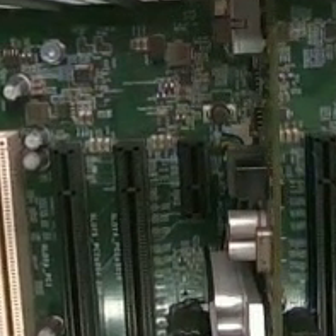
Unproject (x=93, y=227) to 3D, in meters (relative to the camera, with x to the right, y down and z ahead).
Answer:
(-0.024, 0.019, 0.225)

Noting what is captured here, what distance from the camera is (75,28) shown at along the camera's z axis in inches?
8.42

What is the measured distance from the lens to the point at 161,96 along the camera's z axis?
0.709ft

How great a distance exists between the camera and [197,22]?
211mm

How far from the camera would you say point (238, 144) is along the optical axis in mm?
217

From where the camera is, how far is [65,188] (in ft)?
0.73

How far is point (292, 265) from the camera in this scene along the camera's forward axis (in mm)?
223

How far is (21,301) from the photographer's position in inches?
8.73

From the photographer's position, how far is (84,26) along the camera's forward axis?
214mm

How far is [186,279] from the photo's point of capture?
0.23 metres

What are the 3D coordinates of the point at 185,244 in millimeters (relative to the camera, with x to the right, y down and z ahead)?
(6, 25, 225)
